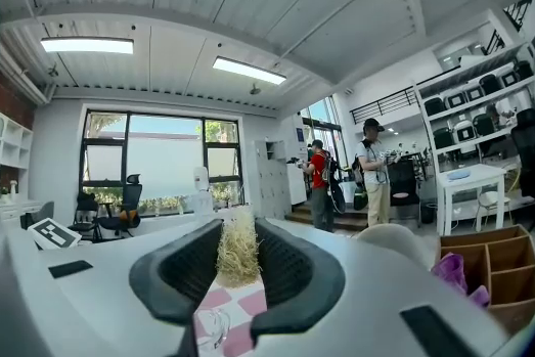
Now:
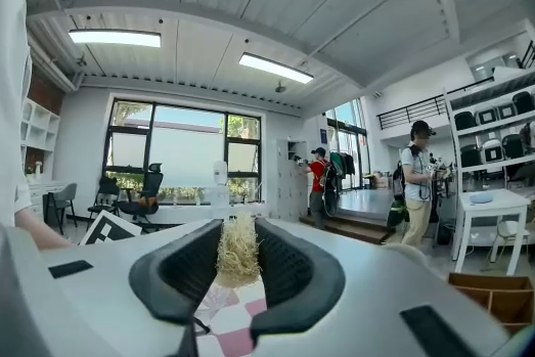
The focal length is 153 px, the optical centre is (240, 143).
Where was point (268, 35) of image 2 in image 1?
[240, 38]
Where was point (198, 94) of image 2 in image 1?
[174, 101]
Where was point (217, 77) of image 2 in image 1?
[191, 82]
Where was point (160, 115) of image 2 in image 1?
[135, 124]
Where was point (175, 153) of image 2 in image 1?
[153, 163]
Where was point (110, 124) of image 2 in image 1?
[84, 137]
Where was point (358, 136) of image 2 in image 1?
[333, 132]
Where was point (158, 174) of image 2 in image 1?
[136, 185]
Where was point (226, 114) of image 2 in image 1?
[203, 119]
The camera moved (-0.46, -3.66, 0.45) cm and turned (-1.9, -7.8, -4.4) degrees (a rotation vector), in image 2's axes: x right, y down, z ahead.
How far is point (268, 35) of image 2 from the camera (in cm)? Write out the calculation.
In image 1: (240, 38)
Lens distortion: too large to triangulate
Estimated depth ~ 168.6 cm
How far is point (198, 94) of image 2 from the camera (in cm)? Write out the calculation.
In image 1: (174, 101)
Lens distortion: small
With the camera's turn undone = (174, 101) rotated by (1.9, 7.8, 4.4) degrees = (200, 94)
Parallax in x = 200 - 198 = 2 px, too small to triangulate
Estimated depth ~ 322.6 cm
